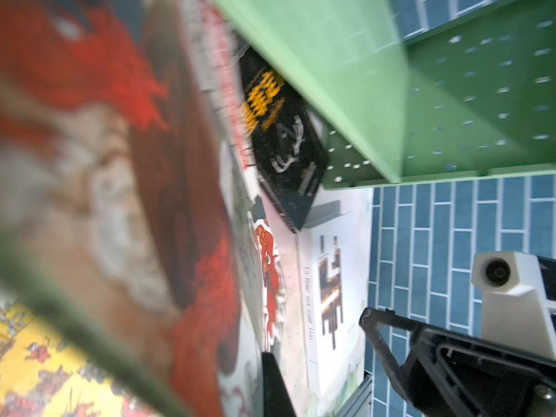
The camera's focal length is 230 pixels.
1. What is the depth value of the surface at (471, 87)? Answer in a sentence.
In camera coordinates, the surface at (471, 87) has a depth of 33.8 cm.
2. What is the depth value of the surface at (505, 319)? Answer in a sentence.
In camera coordinates, the surface at (505, 319) has a depth of 18.0 cm.
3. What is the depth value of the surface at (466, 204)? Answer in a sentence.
In camera coordinates, the surface at (466, 204) has a depth of 63.4 cm.
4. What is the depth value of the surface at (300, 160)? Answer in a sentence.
In camera coordinates, the surface at (300, 160) has a depth of 35.4 cm.
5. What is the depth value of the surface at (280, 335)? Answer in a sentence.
In camera coordinates, the surface at (280, 335) has a depth of 33.4 cm.
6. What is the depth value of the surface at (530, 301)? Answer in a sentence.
In camera coordinates, the surface at (530, 301) has a depth of 17.2 cm.
